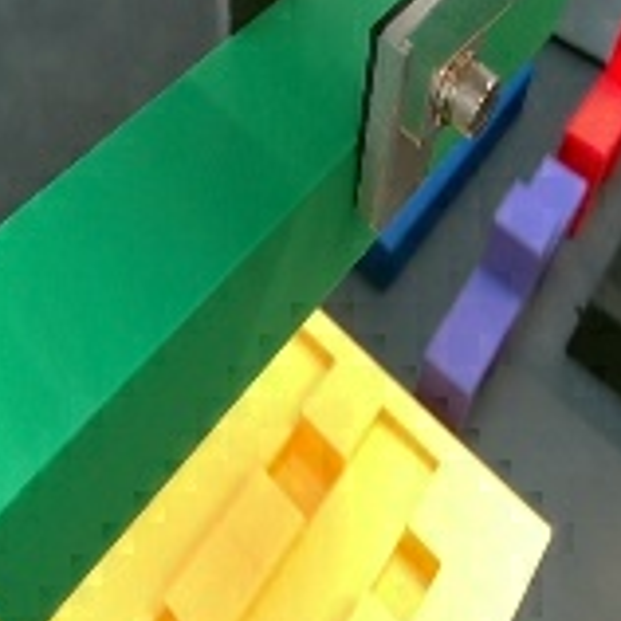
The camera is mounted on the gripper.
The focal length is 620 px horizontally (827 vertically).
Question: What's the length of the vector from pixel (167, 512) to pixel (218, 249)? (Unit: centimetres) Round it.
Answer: Approximately 24 centimetres.

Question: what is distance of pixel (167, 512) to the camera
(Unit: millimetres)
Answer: Approximately 335 millimetres.

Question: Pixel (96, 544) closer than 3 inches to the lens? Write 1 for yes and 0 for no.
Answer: 0

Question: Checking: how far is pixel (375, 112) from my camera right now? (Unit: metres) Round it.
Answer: Approximately 0.13 metres.

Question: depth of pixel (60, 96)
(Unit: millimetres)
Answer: Approximately 420 millimetres.

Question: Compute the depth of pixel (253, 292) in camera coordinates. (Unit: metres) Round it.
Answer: Approximately 0.13 metres.

